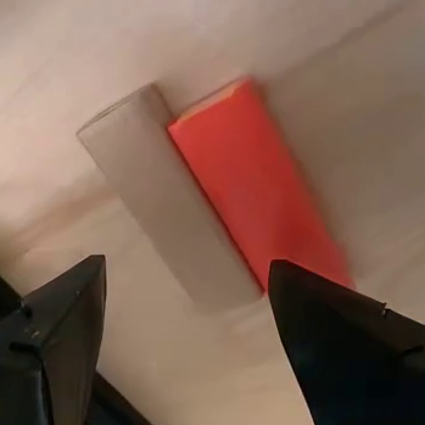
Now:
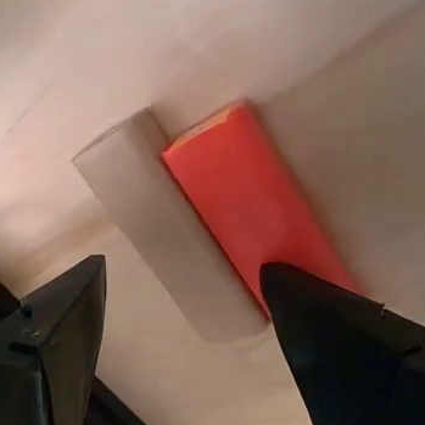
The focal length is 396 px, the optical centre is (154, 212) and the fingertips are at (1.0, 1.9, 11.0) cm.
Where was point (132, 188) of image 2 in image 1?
[137, 161]
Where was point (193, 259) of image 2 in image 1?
[194, 231]
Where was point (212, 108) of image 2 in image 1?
[217, 85]
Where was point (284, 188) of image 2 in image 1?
[284, 163]
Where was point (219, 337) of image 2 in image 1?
[214, 309]
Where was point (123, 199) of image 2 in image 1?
[128, 171]
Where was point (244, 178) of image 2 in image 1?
[247, 152]
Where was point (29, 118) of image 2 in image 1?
[29, 92]
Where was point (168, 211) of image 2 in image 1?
[172, 183]
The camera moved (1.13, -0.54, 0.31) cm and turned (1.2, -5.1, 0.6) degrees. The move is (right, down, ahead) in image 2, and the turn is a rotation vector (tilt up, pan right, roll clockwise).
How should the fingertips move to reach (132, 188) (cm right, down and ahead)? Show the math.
Match in image 1: (137, 161)
Lens distortion: small
Corrected for the turn = (137, 161) rotated by (-1.2, 5.1, -0.6) degrees = (172, 169)
Shift in x = 172 - 132 = 40 px
Pixels from centre = 172 - 154 = 18 px
Depth = (focal length × move right - pixels from centre × move ahead) / shift = (396 × 1.13 - 18 × 0.31) / 40 = (447.48 - 5.58) / 40 = 441.9 / 40 = 11.0 cm
Right of the camera = (x - centre x) × depth / focal length = (132 - 154) × 11.0 / 396 = -0.6 cm
Down from the camera = (y - centre y) × depth / focal length = (188 - 212) × 11.0 / 396 = -0.7 cm
Offset = (right, down, depth) - fingertips = (-0.6, -0.7, 11.0) - (1.0, 1.9, 11.0) = (-1.6, -2.6, 0.0) cm
Between the fingers? no
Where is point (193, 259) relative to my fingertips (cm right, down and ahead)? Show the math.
Match in image 1: (194, 231)
Lens distortion: small
Corrected for the turn = (194, 231) rotated by (-1.2, 5.1, -0.6) degrees = (230, 239)
Shift in x = 230 - 193 = 37 px
Pixels from centre = 230 - 154 = 76 px
Depth = (focal length × move right - pixels from centre × move ahead) / shift = (396 × 1.13 - 76 × 0.31) / 37 = (447.48 - 23.56) / 37 = 423.92 / 37 = 11.5 cm
Right of the camera = (x - centre x) × depth / focal length = (193 - 154) × 11.5 / 396 = 1.1 cm
Down from the camera = (y - centre y) × depth / focal length = (259 - 212) × 11.5 / 396 = 1.4 cm
Offset = (right, down, depth) - fingertips = (1.1, 1.4, 11.5) - (1.0, 1.9, 11.0) = (0.1, -0.5, 0.5) cm
Between the fingers? maybe
